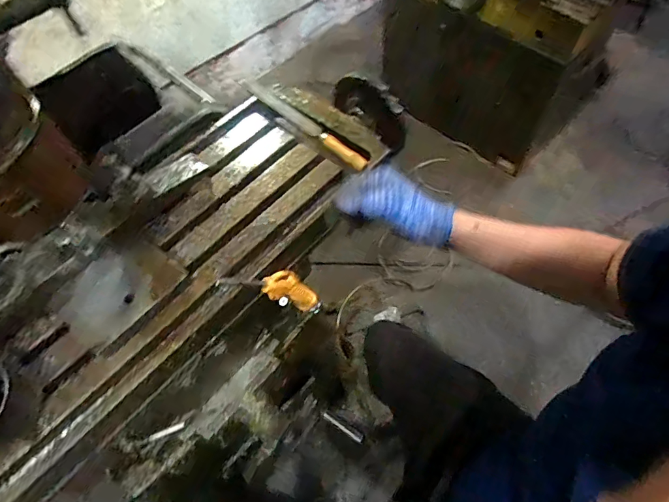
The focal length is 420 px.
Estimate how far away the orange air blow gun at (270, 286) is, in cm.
57.3
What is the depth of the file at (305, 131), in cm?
63.4
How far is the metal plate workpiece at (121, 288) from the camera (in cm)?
49.7
